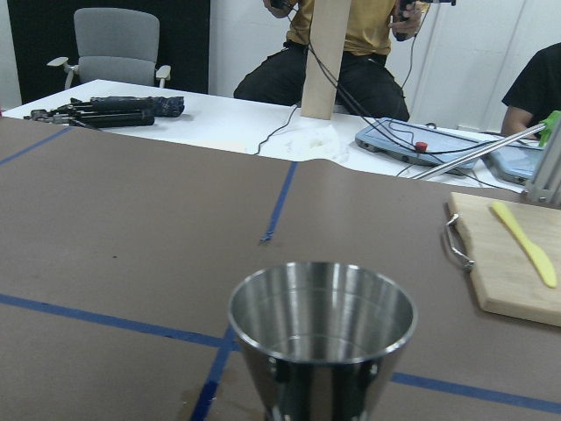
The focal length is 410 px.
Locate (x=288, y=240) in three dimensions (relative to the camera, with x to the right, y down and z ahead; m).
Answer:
(0.009, 0.033, 0.476)

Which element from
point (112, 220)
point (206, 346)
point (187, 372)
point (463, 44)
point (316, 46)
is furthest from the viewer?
point (463, 44)

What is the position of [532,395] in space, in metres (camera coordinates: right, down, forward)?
(0.198, 0.144, 0.319)

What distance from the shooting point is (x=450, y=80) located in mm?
2325

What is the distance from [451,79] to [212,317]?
2374 millimetres

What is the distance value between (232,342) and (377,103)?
119.9 centimetres

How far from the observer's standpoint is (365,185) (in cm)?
62.4

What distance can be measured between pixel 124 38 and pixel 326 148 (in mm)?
1710

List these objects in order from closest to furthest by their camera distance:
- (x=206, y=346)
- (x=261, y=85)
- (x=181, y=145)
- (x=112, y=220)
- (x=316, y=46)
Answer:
(x=206, y=346) → (x=112, y=220) → (x=181, y=145) → (x=316, y=46) → (x=261, y=85)

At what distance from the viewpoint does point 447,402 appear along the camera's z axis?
12.10 inches

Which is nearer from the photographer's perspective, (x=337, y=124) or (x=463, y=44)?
(x=337, y=124)

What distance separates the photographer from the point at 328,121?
1215mm

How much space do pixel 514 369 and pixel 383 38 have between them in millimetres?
1440

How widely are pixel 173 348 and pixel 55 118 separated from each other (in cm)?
79.2

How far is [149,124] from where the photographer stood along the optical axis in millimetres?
1045

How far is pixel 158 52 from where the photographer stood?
7.386 feet

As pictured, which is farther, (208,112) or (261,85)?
(261,85)

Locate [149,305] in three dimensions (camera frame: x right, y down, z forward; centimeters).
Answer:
(-11.8, 8.3, 36.5)

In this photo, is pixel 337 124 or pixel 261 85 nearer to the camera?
pixel 337 124

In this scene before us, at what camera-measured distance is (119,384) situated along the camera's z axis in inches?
11.57

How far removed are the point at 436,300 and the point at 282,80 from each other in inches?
45.33

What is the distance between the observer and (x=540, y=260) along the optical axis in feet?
1.475

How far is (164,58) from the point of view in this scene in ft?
7.447
